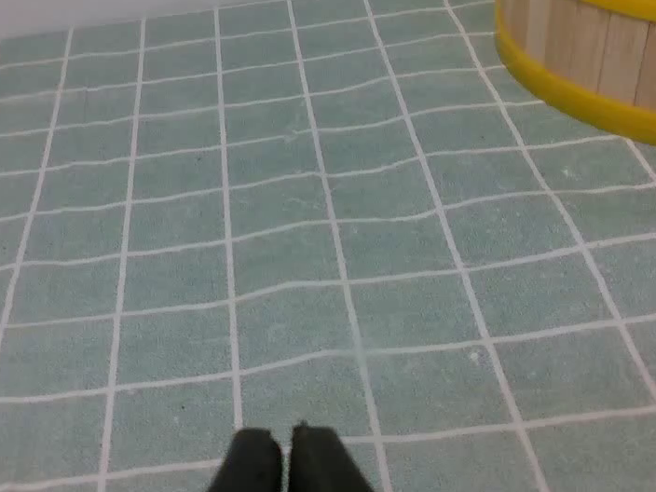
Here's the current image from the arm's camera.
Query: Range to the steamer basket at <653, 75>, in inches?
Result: 15.1 inches
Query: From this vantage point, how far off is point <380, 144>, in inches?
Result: 16.4 inches
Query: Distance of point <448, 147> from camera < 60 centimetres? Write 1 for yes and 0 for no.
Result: 1
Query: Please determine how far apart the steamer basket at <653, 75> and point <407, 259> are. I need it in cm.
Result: 13.9 centimetres
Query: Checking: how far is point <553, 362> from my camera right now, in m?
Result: 0.303 metres
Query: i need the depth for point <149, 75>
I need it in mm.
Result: 494 millimetres
